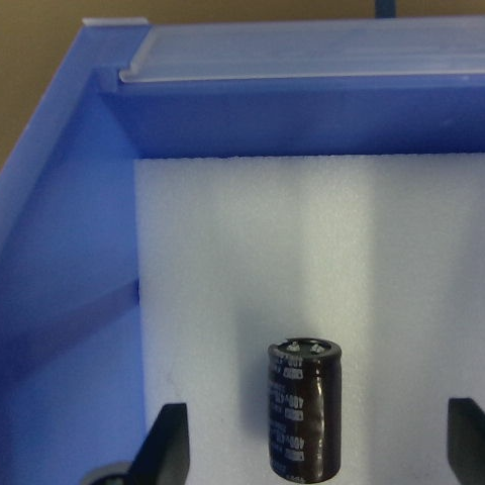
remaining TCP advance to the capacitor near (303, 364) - 3.7 centimetres.
